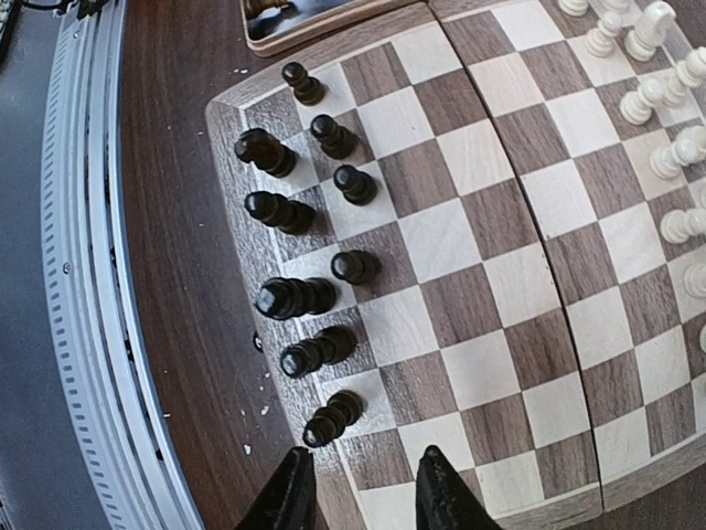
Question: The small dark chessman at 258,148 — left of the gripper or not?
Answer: Yep

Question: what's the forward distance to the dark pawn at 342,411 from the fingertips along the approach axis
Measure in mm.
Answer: Approx. 55 mm

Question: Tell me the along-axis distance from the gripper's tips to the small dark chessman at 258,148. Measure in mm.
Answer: Approx. 97 mm

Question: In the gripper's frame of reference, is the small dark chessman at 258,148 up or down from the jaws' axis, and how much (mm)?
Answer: 71 mm up

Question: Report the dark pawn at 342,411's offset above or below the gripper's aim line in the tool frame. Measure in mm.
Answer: 36 mm down

